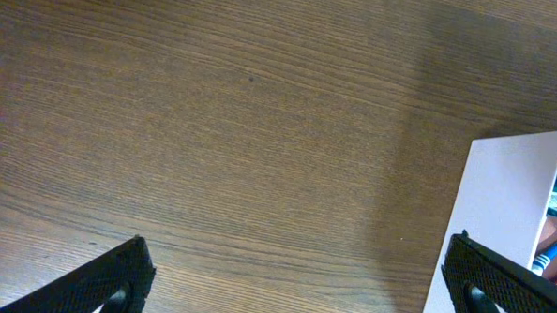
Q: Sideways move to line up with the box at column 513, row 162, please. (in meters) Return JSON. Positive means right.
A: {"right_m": 0.148}
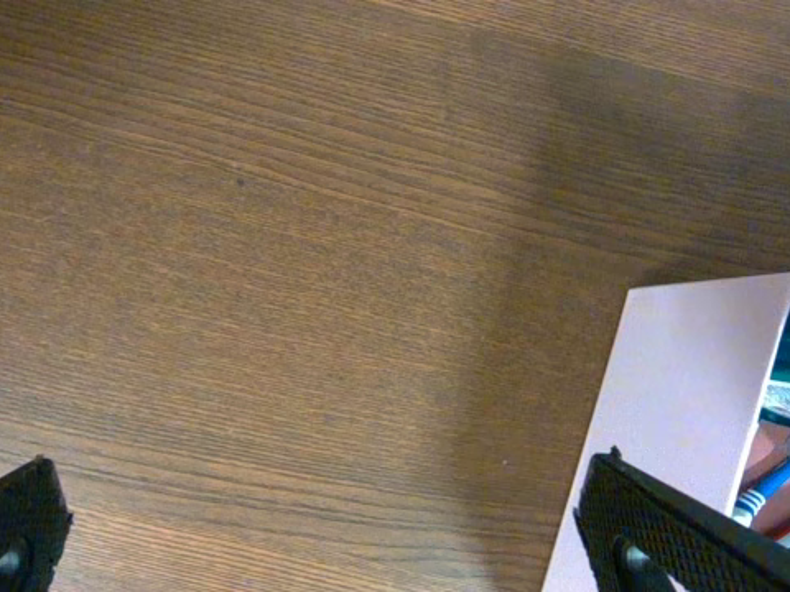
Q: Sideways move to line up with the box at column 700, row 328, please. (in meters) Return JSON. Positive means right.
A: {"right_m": 0.148}
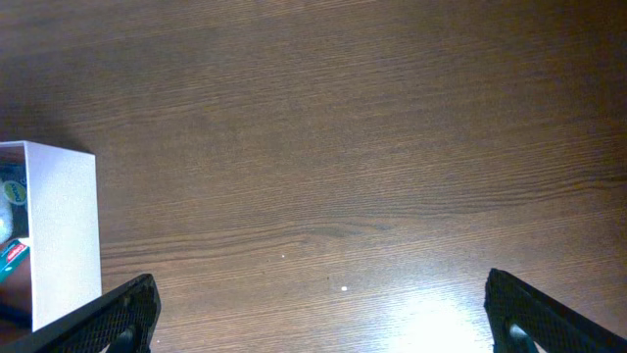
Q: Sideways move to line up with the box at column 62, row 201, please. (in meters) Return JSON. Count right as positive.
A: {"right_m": -0.246}
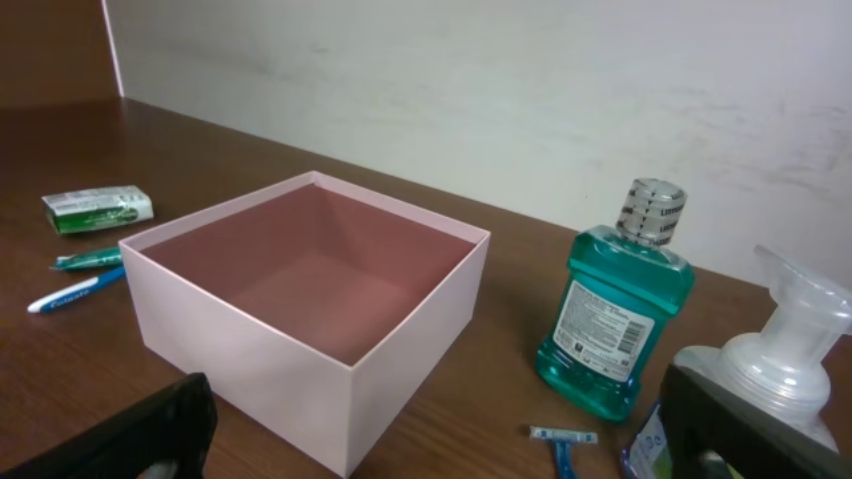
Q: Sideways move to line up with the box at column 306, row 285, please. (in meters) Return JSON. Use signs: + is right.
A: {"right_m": -0.114}
